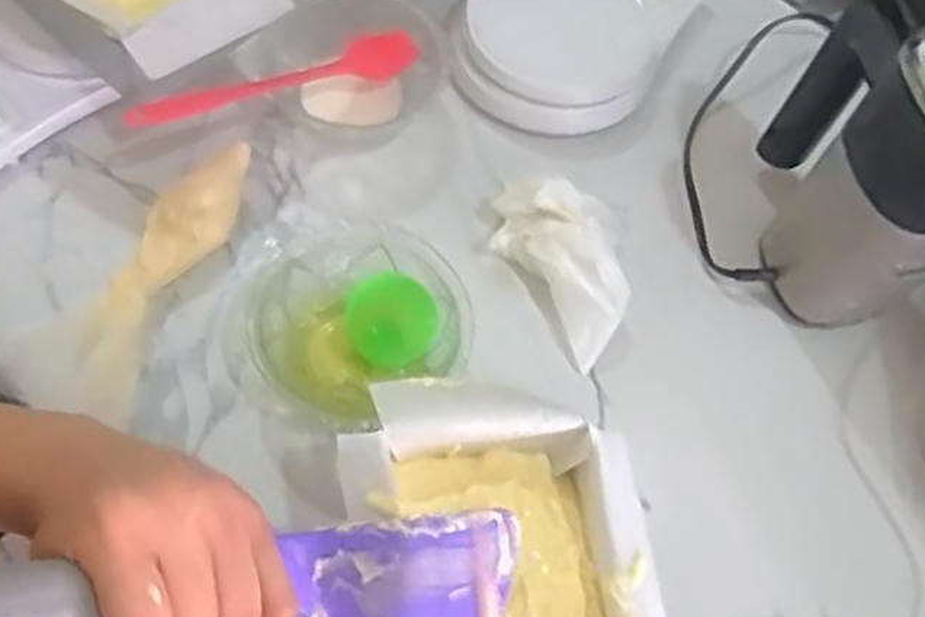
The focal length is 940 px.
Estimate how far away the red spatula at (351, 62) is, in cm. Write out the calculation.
Endpoints: (126, 111), (418, 53)
Physical size ≈ 19.0 cm
Size in pixels = √((418 − 126)² + (111 − 53)²) = 298 px
Depth = focal length × physical size ÷ size in pixels = 940 × 19.0 ÷ 298 = 59.9 cm
